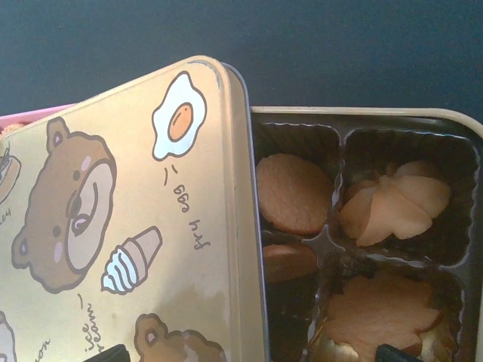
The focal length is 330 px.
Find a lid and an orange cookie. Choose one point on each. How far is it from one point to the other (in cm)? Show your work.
Lid: pixel (113, 254), depth ~ 13.5 cm
Orange cookie: pixel (293, 182), depth ~ 12.8 cm
Gap in the image plane ~ 8.0 cm
Depth gap = 13.5 - 12.8 = 0.7 cm
Total distance = sqrt(gap in the image plane**2 + depth gap**2) = sqrt(8.0**2 + 0.7**2) = 8.0 cm
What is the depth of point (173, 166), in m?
0.128
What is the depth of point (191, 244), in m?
0.116
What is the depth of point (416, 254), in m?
0.114
